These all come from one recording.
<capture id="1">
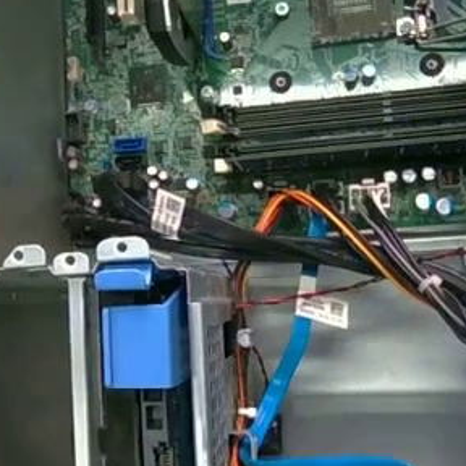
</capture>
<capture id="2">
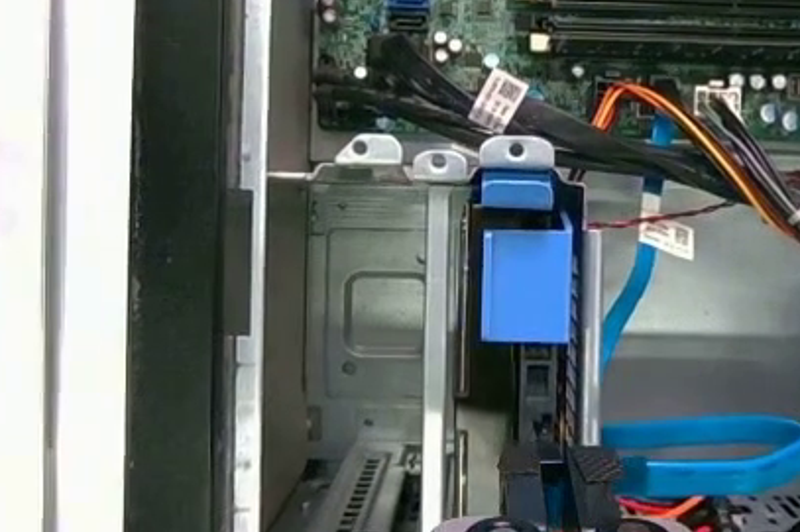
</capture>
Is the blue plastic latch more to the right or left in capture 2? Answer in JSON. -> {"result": "right"}
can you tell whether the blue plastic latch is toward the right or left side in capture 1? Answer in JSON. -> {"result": "left"}
